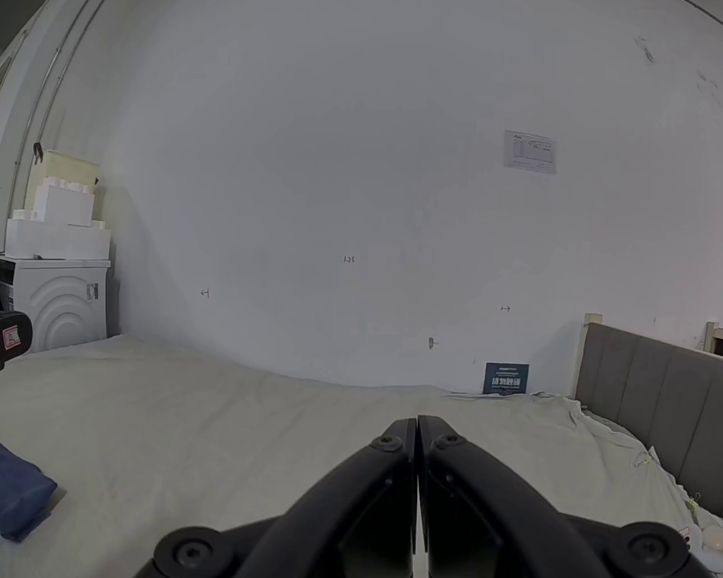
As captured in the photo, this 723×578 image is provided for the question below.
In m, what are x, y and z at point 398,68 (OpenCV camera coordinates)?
(0.118, -0.940, 1.154)

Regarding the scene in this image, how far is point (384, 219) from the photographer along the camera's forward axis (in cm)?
119.2

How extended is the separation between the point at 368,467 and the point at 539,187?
1303mm

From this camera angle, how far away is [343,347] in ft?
4.058

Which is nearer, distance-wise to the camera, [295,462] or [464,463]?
[464,463]

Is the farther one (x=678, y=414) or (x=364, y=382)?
(x=364, y=382)

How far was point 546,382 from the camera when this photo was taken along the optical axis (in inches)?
43.46

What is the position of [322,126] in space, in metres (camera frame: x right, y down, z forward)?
(-0.181, -0.664, 1.218)

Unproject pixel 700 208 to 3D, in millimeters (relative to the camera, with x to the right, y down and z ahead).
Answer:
(1629, -402, 910)

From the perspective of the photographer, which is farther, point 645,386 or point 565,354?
point 565,354

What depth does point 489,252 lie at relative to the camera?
44.53 inches

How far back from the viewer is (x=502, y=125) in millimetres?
1095

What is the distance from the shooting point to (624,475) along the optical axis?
0.459 meters

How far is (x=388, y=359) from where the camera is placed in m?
1.209

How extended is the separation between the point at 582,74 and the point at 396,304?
1374mm

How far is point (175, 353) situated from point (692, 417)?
5.633ft

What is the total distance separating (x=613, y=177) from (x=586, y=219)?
10.15 inches

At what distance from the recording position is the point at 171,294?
1.378 meters

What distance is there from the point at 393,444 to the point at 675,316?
5.477 feet

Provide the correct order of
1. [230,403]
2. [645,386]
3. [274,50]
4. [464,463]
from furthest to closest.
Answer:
[274,50] → [230,403] → [645,386] → [464,463]

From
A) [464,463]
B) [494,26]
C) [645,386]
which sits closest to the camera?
[464,463]

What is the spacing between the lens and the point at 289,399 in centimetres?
97.8

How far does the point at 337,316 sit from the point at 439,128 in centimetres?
84.6
